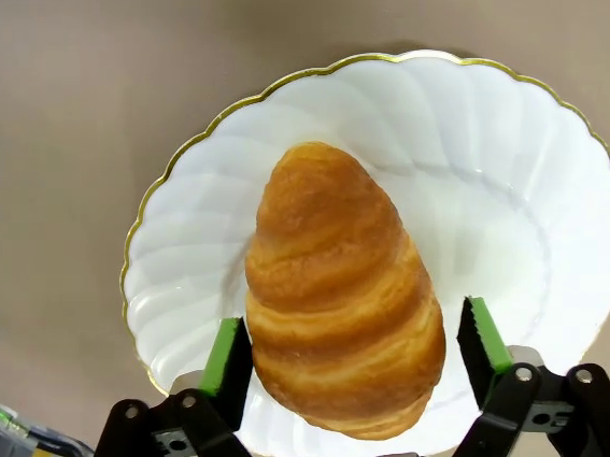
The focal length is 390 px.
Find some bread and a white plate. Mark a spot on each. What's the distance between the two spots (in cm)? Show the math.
Bread: at (338, 282), depth: about 9.8 cm
White plate: at (515, 162), depth: about 12.3 cm
Offset in the image plane: about 7.2 cm
Depth offset = 12.3 - 9.8 = 2.5 cm
Distance = sqrt(offset in the image plane^2 + depth offset^2) = sqrt(7.2^2 + 2.5^2) = 7.6 cm
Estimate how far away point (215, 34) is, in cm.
10.9
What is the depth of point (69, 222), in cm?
13.5
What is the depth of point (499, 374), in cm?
9.3
